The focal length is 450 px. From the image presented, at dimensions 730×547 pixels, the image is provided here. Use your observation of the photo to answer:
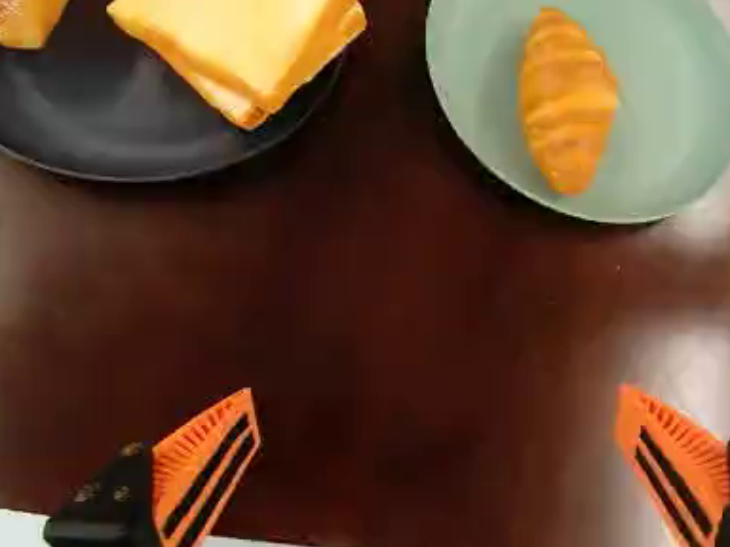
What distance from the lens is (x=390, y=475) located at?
0.26 meters

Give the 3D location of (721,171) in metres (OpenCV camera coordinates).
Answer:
(0.259, -0.075, 0.296)

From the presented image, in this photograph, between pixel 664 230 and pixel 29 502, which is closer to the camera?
pixel 29 502

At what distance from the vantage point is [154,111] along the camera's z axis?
310 mm

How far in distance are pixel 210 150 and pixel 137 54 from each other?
83 millimetres

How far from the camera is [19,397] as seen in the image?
268mm

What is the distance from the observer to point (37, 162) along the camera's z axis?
287 millimetres

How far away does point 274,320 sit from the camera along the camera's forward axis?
28.1 cm

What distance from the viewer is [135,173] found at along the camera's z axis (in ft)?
0.96

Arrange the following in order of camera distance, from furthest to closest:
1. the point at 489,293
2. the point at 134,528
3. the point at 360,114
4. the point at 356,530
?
the point at 360,114
the point at 489,293
the point at 356,530
the point at 134,528

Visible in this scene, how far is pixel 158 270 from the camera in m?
0.29

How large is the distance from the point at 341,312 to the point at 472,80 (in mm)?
189

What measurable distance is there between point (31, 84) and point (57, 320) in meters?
0.15

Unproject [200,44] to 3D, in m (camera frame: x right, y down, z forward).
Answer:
(-0.091, -0.130, 0.280)

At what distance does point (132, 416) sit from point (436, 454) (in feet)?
0.56

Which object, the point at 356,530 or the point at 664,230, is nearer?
the point at 356,530

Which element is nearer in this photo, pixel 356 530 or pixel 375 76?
pixel 356 530

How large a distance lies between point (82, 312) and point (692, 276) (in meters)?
0.39

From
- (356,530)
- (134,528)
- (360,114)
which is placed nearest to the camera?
(134,528)

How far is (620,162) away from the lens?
0.31 m

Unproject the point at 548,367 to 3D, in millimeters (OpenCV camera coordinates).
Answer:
(118, 61, 276)

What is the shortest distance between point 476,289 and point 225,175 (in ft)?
0.57

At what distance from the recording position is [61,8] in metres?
0.32
